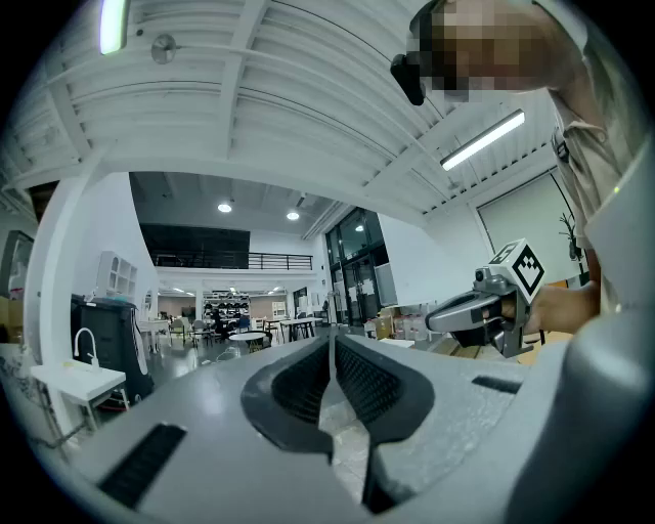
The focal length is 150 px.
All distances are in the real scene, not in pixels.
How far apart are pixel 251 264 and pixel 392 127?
7270 millimetres

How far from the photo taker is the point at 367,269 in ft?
17.715

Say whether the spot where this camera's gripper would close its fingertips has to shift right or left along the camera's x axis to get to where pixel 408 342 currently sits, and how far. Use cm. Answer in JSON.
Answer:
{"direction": "right", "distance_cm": 83.6}

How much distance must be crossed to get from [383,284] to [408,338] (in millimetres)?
2075

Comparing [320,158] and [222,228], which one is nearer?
[320,158]

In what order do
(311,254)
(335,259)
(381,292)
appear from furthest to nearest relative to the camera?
(311,254) → (335,259) → (381,292)

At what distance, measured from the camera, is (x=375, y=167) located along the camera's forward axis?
1.837 m

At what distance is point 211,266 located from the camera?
6.076 metres

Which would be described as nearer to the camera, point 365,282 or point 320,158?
point 320,158

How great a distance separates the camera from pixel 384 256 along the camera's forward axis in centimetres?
485.2

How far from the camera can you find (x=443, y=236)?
293.0 centimetres

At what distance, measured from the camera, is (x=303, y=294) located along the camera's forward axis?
24.843 feet

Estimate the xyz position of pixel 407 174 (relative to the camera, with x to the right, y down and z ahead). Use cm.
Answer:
(116.4, -127.2, 195.8)

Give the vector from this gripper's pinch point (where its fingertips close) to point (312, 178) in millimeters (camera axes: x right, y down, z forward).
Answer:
(-200, -1022, 1579)

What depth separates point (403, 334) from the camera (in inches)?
119.74

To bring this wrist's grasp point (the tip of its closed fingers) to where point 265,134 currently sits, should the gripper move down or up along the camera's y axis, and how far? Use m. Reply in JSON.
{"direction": "up", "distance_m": 1.320}

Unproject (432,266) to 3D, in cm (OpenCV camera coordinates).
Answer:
(237.7, 14.3, 315.5)

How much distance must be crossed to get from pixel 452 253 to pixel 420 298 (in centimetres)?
129.8

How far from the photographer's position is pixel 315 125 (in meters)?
1.222

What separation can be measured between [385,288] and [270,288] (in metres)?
5.412

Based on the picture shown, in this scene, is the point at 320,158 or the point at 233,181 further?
the point at 233,181

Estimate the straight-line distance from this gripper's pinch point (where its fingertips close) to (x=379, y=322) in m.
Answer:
3.811

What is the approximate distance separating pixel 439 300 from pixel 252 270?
22.432 feet

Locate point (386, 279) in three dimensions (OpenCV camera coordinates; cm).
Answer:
(181.0, 61.7, 466.9)

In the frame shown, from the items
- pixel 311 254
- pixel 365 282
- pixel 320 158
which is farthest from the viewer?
pixel 311 254

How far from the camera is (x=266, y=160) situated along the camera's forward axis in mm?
1402

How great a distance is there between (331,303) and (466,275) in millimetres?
5323
